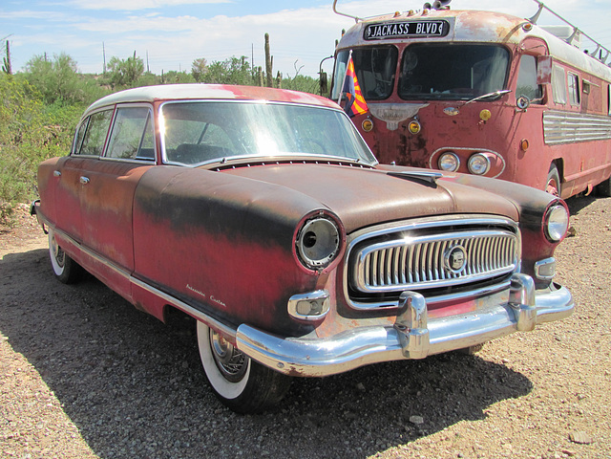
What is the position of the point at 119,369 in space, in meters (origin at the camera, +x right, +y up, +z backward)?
(-1.15, -0.86, -3.29)

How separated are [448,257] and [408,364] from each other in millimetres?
1050

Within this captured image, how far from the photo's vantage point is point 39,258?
19.9ft

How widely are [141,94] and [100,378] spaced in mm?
1911

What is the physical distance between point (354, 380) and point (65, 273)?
312cm

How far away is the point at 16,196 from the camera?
7973mm

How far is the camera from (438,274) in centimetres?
265

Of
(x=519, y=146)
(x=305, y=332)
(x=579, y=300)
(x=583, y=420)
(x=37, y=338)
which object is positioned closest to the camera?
(x=305, y=332)

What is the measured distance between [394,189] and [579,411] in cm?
157

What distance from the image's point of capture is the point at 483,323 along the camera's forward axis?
2607 millimetres

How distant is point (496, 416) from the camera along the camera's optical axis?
9.29ft

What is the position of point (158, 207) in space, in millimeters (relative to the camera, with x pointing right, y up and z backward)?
(-800, 122, -2910)

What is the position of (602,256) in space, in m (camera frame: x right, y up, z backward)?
(3.37, -0.31, -6.04)

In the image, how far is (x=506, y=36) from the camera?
5934 mm

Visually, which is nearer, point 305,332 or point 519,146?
point 305,332

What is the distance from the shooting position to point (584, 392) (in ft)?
10.1

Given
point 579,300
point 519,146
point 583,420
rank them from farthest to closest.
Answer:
point 519,146
point 579,300
point 583,420

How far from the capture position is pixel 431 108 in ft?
20.0

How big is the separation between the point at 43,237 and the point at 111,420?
527 cm

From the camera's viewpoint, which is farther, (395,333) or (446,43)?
(446,43)

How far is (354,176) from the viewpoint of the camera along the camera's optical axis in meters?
3.08

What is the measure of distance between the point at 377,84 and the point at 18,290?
14.8ft

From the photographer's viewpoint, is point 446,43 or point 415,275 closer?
point 415,275
